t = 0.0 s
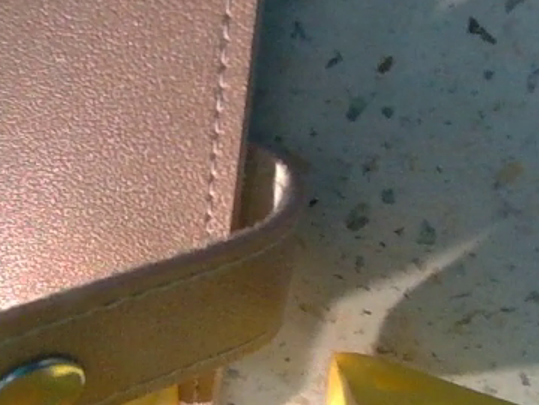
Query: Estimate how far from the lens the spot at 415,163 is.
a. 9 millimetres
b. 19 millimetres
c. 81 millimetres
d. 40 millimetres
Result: c. 81 millimetres
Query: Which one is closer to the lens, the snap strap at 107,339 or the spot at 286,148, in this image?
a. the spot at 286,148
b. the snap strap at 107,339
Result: b. the snap strap at 107,339
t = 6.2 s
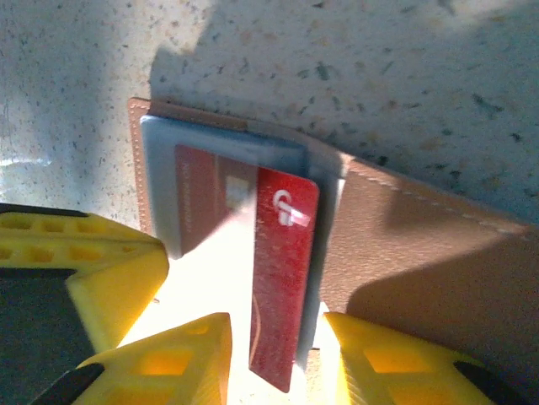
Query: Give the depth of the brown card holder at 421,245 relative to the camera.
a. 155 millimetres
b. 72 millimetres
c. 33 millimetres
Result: b. 72 millimetres
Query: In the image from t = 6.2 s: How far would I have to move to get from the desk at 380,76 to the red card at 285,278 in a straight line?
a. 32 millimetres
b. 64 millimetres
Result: b. 64 millimetres
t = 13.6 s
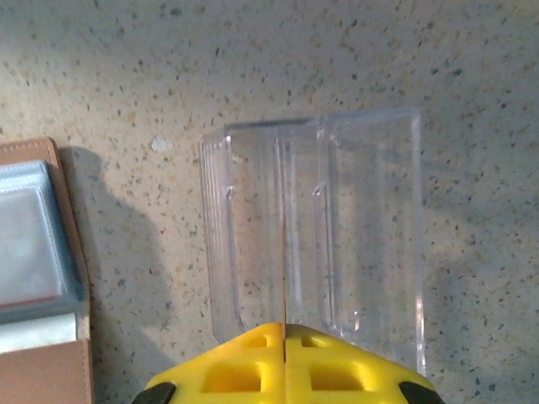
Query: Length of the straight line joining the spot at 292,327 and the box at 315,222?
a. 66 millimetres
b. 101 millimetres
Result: b. 101 millimetres
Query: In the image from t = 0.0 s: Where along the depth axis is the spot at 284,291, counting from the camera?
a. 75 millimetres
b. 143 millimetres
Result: a. 75 millimetres
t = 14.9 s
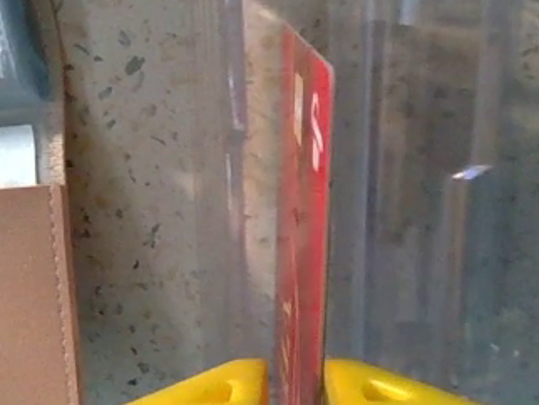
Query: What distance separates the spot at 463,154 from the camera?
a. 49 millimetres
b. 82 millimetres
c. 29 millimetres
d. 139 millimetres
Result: d. 139 millimetres
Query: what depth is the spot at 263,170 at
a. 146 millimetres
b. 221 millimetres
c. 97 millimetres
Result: a. 146 millimetres
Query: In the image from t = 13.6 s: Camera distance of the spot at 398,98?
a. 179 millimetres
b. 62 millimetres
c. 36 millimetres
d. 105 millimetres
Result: a. 179 millimetres
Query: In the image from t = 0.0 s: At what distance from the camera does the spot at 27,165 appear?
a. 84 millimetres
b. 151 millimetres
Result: a. 84 millimetres
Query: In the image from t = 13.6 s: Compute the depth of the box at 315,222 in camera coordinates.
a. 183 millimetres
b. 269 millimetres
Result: a. 183 millimetres
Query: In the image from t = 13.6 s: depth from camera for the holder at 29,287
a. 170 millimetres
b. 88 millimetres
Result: a. 170 millimetres
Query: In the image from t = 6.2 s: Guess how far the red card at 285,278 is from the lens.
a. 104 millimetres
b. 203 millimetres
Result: a. 104 millimetres
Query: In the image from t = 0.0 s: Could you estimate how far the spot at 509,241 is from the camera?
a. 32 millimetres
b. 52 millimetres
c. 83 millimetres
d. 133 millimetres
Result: c. 83 millimetres
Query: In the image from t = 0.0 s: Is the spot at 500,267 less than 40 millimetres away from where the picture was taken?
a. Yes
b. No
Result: b. No
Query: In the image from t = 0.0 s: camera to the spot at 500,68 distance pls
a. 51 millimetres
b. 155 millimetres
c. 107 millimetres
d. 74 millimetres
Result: d. 74 millimetres
